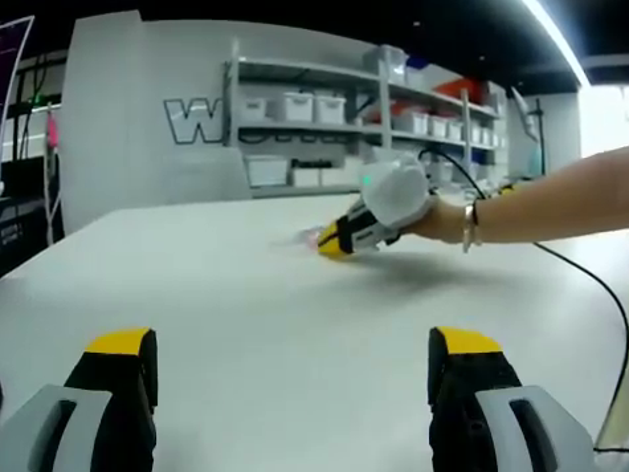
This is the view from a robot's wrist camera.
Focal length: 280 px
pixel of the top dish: Not found.
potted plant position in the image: No potted plant in this image.
range to the tabletop @ <260, 329>: 22 centimetres.
estimated depth of the point at <278, 381>: 16 centimetres.
